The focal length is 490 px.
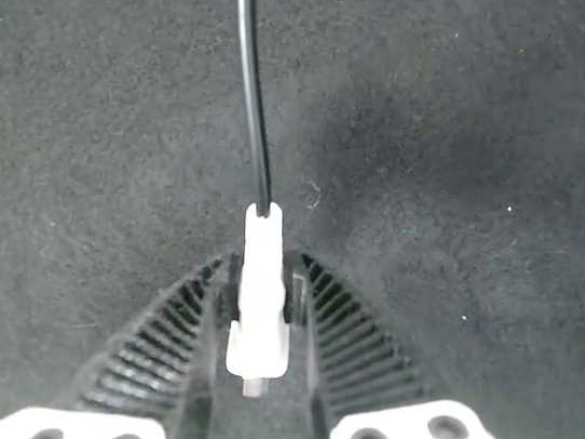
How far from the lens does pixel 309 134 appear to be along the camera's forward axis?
0.162m

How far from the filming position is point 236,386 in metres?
0.177

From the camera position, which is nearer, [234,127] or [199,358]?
[199,358]

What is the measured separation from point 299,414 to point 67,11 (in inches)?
6.54

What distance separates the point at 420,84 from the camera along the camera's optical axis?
152mm

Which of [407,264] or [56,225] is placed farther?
[56,225]

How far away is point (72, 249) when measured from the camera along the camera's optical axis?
0.611ft

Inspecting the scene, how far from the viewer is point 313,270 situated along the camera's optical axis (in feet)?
0.399

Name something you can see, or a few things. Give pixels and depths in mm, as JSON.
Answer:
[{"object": "slim white two-prong plug", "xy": [259, 309], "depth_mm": 121}]

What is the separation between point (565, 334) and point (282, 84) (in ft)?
0.386

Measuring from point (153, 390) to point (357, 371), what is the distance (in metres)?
0.037

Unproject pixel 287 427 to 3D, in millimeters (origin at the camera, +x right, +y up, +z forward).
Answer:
(-2, -73, 175)

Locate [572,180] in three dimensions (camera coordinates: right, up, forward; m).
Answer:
(0.083, 0.012, 0.146)

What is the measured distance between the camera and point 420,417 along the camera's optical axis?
0.270ft

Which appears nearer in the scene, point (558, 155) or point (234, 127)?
point (558, 155)

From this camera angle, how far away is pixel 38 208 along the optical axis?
0.188 metres

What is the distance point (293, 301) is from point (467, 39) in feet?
0.312

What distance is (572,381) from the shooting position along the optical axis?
0.500 ft
